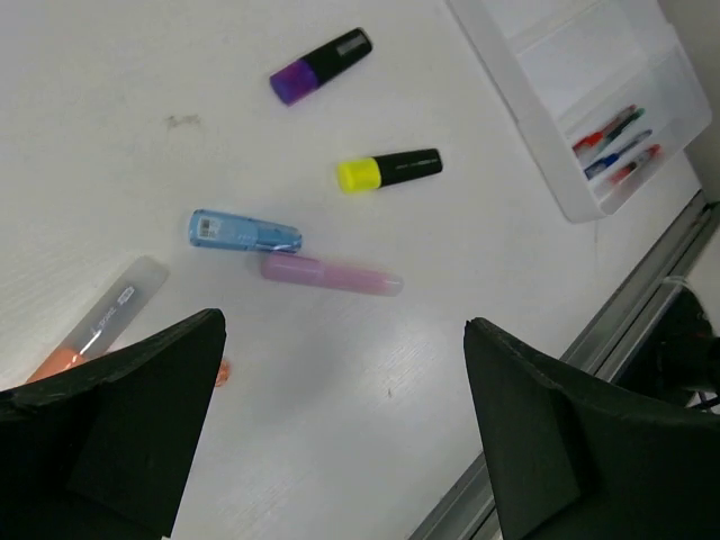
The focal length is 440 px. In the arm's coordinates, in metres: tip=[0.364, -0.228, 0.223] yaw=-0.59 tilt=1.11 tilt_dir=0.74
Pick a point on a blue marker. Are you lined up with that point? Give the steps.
Blue marker: pixel (214, 230)
Where the gripper would land if lowered vertically: (238, 337)
Error right in the image ≈ -0.025 m
Error up in the image ≈ 0.076 m
Image right, in the arm's axes = (cos(yaw), sin(yaw)) = (cos(-0.59), sin(-0.59)) = (0.831, -0.556)
Image up, in the arm's axes = (-sin(yaw), cos(yaw)) = (0.556, 0.831)
Move = error right · image right + error up · image up = -0.025 · (0.831, -0.556) + 0.076 · (0.556, 0.831) = (0.021, 0.077) m
New position = tip + move = (0.364, -0.228) + (0.021, 0.077) = (0.385, -0.151) m
Length of the move = √(0.021² + 0.077²) = 0.080 m
Lined up (within 0.02 m)? 0.080 ≥ 0.02, so no
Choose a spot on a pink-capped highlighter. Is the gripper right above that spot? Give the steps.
Pink-capped highlighter: pixel (288, 269)
Where the gripper would land if lowered vertically: (238, 337)
Error right in the image ≈ 0.032 m
Error up in the image ≈ 0.051 m
Image right, in the arm's axes = (cos(yaw), sin(yaw)) = (cos(-0.59), sin(-0.59)) = (0.831, -0.556)
Image up, in the arm's axes = (-sin(yaw), cos(yaw)) = (0.556, 0.831)
Move = error right · image right + error up · image up = 0.032 · (0.831, -0.556) + 0.051 · (0.556, 0.831) = (0.055, 0.025) m
New position = tip + move = (0.364, -0.228) + (0.055, 0.025) = (0.419, -0.203) m
Length of the move = √(0.055² + 0.025²) = 0.060 m
Lined up (within 0.02 m)? 0.060 ≥ 0.02, so no
